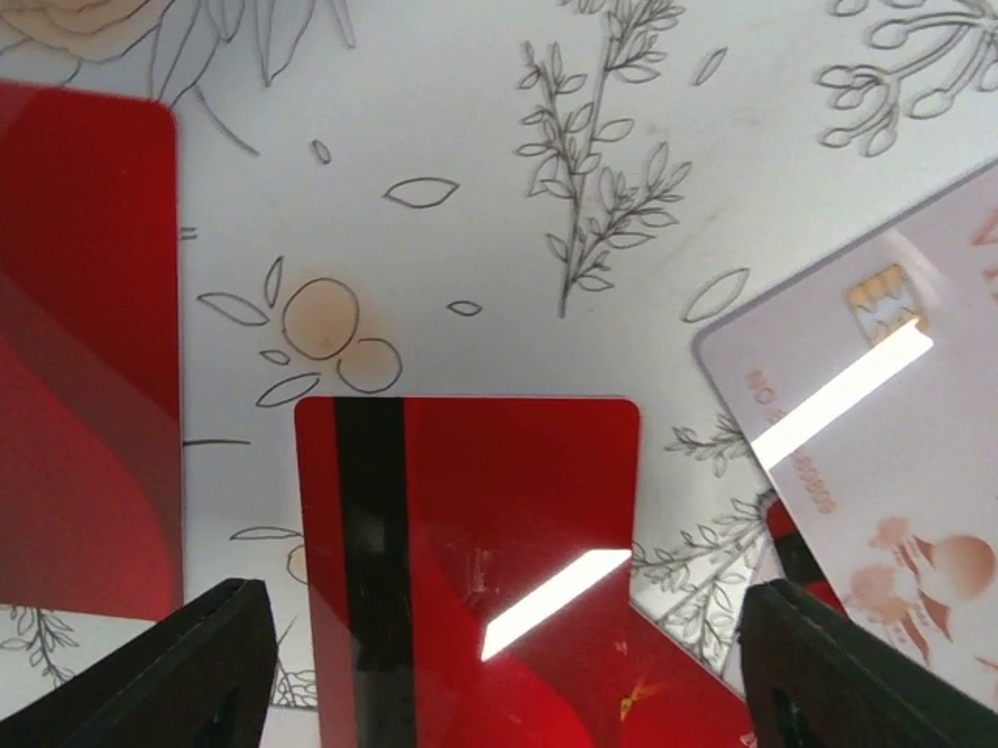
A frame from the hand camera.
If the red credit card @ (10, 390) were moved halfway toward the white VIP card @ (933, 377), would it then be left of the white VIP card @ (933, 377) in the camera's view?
yes

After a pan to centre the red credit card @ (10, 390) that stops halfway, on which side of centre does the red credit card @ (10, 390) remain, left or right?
left

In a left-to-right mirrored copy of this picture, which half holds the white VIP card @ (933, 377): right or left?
left

